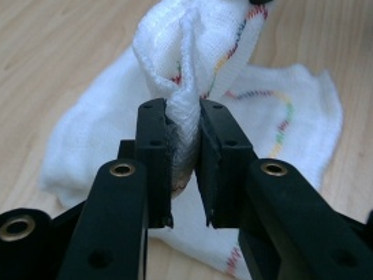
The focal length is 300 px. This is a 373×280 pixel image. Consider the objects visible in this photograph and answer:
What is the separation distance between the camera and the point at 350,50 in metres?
0.237

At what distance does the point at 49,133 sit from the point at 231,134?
149 millimetres

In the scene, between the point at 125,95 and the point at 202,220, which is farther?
the point at 125,95

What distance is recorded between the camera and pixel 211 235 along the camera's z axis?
154 mm

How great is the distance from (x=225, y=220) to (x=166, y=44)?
67mm

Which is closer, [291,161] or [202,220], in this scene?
[202,220]

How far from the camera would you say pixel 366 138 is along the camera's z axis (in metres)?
0.194

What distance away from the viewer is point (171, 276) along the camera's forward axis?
148 millimetres

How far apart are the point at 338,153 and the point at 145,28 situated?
0.459ft

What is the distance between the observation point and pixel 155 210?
3.20 inches

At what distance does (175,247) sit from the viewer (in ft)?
0.503

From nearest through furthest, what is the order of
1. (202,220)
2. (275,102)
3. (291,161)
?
(202,220), (291,161), (275,102)

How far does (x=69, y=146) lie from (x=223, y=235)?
10.4 cm

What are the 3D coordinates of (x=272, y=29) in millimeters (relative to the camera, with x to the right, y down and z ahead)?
(70, -91, 248)

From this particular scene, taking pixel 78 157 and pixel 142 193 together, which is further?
pixel 78 157

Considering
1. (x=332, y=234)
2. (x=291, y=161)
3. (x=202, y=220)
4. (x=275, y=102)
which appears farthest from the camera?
(x=275, y=102)

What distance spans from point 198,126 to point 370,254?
5.7 cm

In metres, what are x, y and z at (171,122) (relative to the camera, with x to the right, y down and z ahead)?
(-0.005, -0.006, 0.095)

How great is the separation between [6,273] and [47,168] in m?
0.139

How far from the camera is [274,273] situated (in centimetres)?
6.6

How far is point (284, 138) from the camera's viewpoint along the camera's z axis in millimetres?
190

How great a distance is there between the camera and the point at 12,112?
198 millimetres

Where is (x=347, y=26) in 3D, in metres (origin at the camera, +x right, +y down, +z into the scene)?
(0.131, -0.093, 0.251)
